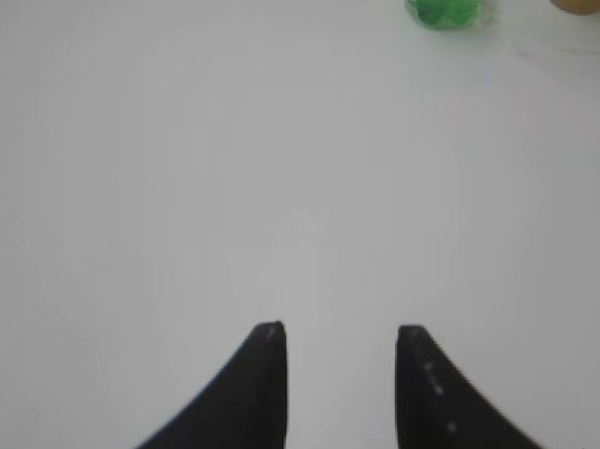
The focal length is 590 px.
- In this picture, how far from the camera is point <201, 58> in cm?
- approx. 47.9 centimetres
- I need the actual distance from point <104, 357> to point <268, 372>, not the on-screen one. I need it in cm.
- approx. 26.3 centimetres
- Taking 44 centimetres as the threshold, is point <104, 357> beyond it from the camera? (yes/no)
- no
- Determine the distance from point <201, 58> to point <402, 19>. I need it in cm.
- approx. 18.1 centimetres
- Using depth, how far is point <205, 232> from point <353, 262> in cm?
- approx. 9.6 centimetres
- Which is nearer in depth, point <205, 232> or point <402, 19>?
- point <205, 232>
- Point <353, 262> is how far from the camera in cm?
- approx. 37.4 centimetres
